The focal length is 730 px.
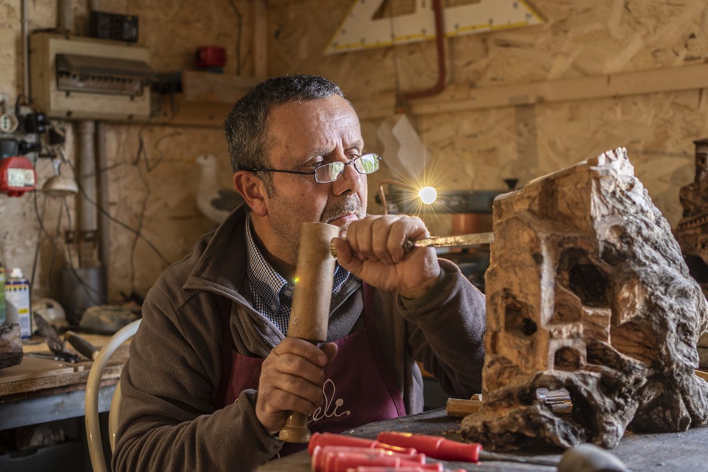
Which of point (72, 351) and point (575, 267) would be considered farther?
point (72, 351)

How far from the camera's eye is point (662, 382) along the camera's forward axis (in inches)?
47.9

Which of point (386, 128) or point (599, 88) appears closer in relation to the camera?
point (599, 88)

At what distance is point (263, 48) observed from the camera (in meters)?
4.44

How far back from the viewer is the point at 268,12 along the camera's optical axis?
4.47 metres

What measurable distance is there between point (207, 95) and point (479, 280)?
6.54ft

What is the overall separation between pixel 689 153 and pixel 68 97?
9.31ft

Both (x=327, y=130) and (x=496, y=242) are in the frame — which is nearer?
(x=496, y=242)

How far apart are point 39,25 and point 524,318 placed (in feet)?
10.6

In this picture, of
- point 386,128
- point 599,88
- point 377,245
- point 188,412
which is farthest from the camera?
point 386,128

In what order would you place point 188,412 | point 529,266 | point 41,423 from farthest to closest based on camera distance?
point 41,423, point 188,412, point 529,266

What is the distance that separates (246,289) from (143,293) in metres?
2.43

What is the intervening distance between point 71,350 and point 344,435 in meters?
1.77

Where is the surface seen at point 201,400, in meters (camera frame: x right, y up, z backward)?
(-0.36, -0.39, -1.71)

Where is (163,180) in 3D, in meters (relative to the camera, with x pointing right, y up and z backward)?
(-1.08, 0.32, -4.12)

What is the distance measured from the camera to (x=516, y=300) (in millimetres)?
1196

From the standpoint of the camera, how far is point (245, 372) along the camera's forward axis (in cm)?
172

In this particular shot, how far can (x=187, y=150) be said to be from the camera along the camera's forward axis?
165 inches

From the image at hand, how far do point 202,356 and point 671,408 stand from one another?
102cm

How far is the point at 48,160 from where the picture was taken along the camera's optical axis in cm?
363

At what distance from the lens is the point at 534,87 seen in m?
3.37

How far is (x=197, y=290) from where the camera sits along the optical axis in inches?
68.6

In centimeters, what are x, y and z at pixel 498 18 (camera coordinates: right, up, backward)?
(69, 103, -346)
